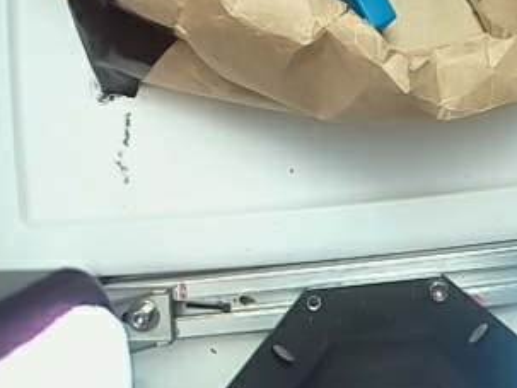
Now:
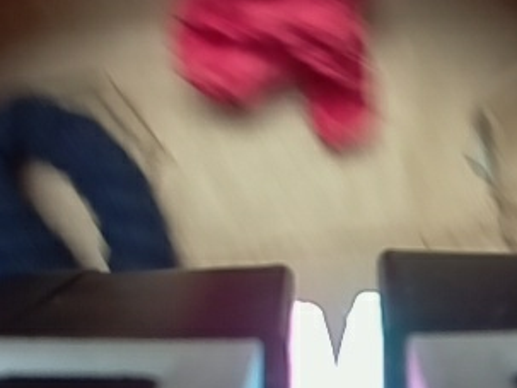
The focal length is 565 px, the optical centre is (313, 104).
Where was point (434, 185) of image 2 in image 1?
out of view
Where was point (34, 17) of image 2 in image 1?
out of view
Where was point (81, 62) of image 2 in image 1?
out of view
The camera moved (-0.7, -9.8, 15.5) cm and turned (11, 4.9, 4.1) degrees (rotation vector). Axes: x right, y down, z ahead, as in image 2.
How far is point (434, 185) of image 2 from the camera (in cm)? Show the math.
Same point in image 1: out of view, so can't triangulate
Depth ~ 17.0 cm
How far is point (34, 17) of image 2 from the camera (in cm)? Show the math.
Same point in image 1: out of view, so can't triangulate
Depth ~ 16.7 cm
